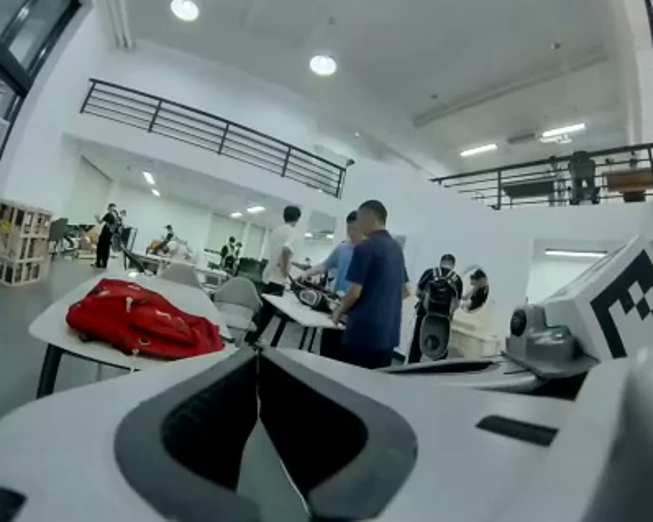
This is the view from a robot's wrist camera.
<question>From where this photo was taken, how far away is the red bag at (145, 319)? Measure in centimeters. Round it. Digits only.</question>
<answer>58</answer>
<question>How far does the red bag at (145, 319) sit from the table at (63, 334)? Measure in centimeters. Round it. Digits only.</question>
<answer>23</answer>
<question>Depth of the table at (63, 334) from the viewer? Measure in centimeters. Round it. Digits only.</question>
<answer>40</answer>
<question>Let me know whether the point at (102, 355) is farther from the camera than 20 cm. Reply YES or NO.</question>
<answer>YES</answer>
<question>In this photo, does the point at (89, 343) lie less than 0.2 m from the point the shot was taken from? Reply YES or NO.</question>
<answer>NO</answer>
